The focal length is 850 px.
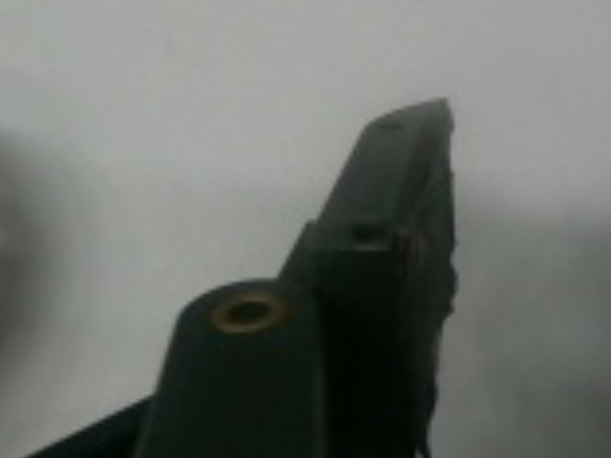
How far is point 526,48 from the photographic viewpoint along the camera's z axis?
147 mm

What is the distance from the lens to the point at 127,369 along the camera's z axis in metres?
0.132

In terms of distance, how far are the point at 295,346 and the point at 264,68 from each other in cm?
9.3

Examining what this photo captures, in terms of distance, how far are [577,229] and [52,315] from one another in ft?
0.260

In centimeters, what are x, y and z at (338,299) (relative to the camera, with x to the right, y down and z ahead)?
(0.3, 0.6, 7.7)

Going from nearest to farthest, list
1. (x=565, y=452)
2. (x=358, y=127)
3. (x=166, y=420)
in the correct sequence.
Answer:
(x=166, y=420)
(x=565, y=452)
(x=358, y=127)

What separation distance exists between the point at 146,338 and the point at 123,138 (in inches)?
1.47

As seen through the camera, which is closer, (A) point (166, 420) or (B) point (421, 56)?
(A) point (166, 420)

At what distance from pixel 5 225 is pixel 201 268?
33mm

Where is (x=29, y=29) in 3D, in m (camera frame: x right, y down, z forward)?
(-0.050, -0.038, 0.170)

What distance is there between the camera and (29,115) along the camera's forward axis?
0.159 m

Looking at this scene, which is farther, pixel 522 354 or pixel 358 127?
pixel 358 127

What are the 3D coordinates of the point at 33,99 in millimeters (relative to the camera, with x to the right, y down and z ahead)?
(-46, -23, 161)

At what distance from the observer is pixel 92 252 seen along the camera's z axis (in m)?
0.143

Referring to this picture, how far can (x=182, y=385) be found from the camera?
68mm

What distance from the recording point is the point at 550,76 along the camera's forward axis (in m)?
0.142

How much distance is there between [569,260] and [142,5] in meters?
0.095

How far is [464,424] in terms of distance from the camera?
11.8 cm

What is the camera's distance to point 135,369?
13.2 cm

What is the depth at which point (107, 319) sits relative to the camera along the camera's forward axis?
5.39 inches

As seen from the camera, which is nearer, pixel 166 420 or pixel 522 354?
pixel 166 420

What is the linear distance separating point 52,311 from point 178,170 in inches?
1.11

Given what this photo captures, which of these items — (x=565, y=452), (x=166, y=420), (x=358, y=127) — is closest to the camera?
(x=166, y=420)
